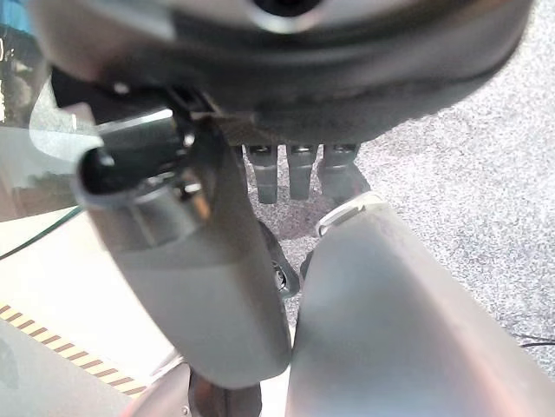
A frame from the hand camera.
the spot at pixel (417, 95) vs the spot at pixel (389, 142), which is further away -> spot at pixel (389, 142)
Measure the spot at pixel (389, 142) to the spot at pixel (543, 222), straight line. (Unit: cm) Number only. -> 29.6
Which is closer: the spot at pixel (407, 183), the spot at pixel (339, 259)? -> spot at pixel (339, 259)
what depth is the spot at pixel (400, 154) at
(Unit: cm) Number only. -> 48.6
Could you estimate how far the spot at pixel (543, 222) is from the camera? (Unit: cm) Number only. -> 45.4
